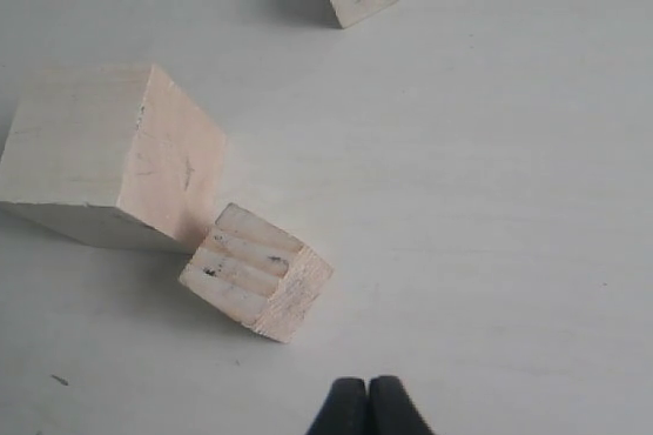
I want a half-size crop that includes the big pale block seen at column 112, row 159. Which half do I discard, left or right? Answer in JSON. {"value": "right"}
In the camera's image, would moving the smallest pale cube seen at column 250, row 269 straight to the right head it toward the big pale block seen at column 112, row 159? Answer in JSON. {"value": "no"}
